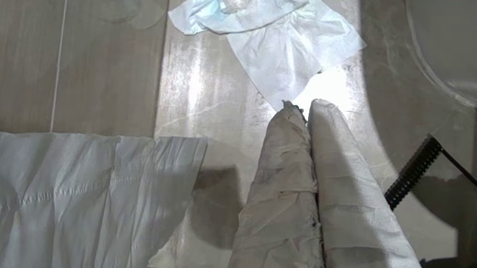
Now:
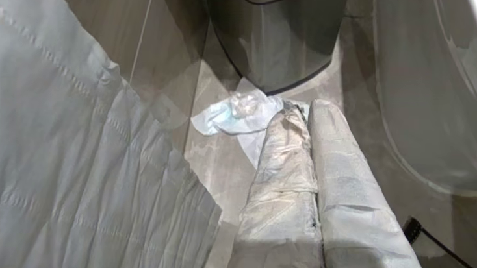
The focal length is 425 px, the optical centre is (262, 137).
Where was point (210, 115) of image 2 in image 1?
[192, 9]
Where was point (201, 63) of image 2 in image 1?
out of view
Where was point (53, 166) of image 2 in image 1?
out of view
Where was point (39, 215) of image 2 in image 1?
out of view
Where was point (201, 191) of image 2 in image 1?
[181, 145]
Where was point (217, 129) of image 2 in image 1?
[202, 27]
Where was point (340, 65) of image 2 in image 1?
out of view
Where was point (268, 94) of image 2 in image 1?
out of view
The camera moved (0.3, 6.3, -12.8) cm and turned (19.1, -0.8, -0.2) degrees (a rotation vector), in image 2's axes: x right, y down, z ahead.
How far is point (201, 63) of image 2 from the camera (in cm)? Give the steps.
Match in image 1: out of view, so can't triangulate
Estimated depth ≈ 81.3 cm
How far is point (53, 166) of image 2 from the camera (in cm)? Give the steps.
Match in image 1: out of view, so can't triangulate
Estimated depth ≈ 17.3 cm
